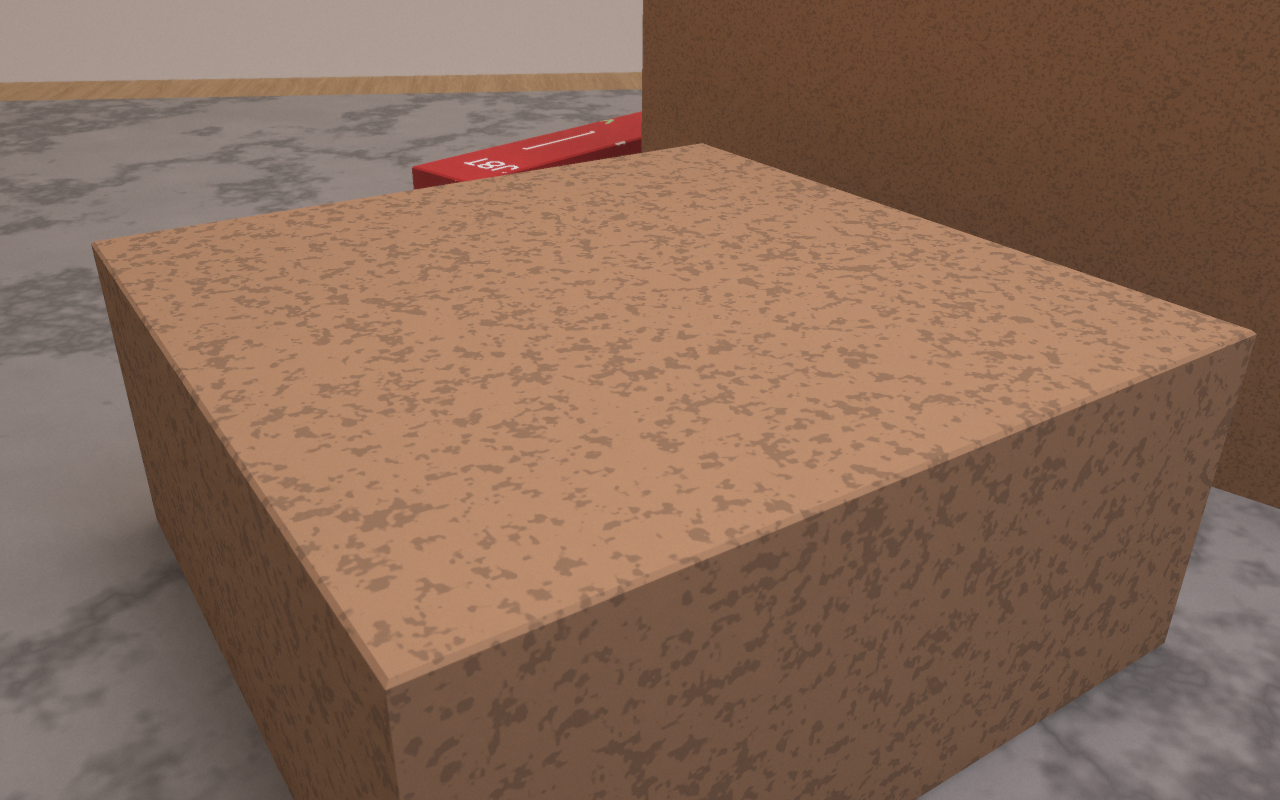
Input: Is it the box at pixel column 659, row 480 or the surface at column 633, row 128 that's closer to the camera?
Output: box at pixel column 659, row 480
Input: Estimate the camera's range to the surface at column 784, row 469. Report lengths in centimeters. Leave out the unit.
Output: 16.9
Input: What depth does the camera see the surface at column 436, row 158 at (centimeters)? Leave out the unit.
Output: 66.3
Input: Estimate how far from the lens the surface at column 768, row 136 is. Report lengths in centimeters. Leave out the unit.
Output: 38.6
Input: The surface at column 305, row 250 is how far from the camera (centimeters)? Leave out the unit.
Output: 25.9
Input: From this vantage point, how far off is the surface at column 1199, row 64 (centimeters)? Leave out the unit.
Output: 28.7
